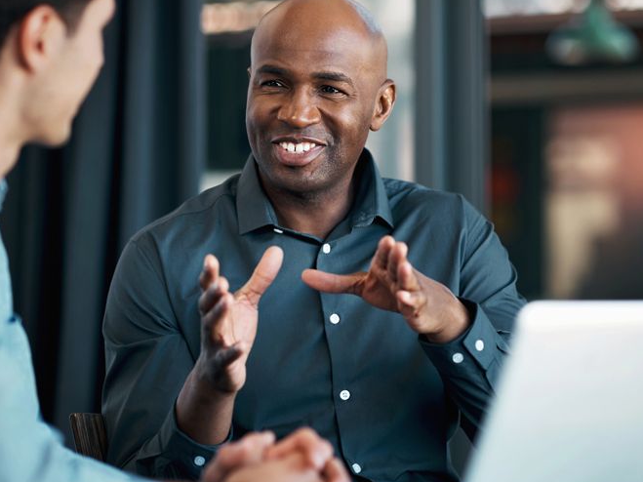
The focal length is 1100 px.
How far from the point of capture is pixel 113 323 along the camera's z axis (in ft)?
5.70

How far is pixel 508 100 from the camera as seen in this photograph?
9.39 metres

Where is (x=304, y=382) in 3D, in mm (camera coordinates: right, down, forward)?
(-26, 223, 1725)

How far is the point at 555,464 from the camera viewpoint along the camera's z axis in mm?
977

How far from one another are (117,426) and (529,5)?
7.30 meters

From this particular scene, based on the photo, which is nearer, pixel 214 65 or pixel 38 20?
pixel 38 20

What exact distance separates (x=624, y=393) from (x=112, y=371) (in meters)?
0.94

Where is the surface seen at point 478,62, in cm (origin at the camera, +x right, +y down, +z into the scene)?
(49, -56, 343)

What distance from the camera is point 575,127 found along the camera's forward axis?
9.40 metres

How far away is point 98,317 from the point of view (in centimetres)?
312

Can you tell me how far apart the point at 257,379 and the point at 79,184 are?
1.57 m

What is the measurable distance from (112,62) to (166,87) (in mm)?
170

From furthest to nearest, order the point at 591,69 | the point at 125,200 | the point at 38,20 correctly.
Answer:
the point at 591,69 → the point at 125,200 → the point at 38,20

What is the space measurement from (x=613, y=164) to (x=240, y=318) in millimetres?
8376

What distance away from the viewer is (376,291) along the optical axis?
146 cm

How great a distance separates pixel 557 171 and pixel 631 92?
0.89 metres

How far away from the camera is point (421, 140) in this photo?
3.40 m

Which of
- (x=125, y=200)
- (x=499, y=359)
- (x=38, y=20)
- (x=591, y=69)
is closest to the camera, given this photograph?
(x=38, y=20)

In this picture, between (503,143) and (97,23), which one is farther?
(503,143)

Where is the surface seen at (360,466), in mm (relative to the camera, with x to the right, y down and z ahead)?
(59, 342, 1673)

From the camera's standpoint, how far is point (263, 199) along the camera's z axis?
1825 mm

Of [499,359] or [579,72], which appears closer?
[499,359]

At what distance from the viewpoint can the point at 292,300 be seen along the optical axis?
5.85ft
